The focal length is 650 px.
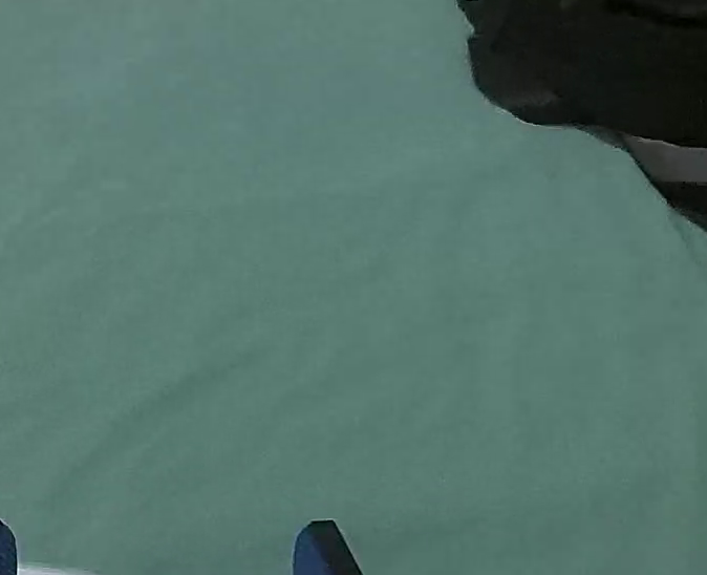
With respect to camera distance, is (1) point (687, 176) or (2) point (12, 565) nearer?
(2) point (12, 565)

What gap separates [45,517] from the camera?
0.514 feet

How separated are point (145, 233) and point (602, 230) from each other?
189 mm

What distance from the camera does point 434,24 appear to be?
1.407ft

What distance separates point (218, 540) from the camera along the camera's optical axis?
157 mm

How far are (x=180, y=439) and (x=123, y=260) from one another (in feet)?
0.294

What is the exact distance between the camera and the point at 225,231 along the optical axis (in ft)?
0.827

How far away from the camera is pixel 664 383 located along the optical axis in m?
0.202

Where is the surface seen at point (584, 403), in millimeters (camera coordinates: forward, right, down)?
(195, 75, 33)

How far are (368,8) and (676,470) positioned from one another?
0.384 m

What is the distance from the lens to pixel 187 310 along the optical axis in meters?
0.220

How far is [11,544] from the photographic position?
0.101 meters

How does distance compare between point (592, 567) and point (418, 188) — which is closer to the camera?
point (592, 567)

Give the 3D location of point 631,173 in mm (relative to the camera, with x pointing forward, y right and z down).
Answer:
(294, 139, -57)

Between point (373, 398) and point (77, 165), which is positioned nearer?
point (373, 398)

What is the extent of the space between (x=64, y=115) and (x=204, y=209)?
0.140 metres

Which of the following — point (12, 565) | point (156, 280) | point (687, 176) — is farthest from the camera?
point (687, 176)

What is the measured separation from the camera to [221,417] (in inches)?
7.34

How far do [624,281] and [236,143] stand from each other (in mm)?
184

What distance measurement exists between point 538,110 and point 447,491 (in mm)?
225

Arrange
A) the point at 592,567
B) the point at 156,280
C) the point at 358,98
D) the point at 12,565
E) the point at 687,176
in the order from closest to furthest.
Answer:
the point at 12,565 < the point at 592,567 < the point at 156,280 < the point at 687,176 < the point at 358,98

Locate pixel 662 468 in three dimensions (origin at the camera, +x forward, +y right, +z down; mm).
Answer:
(178, 98, 49)

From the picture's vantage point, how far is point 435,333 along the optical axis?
0.703 ft
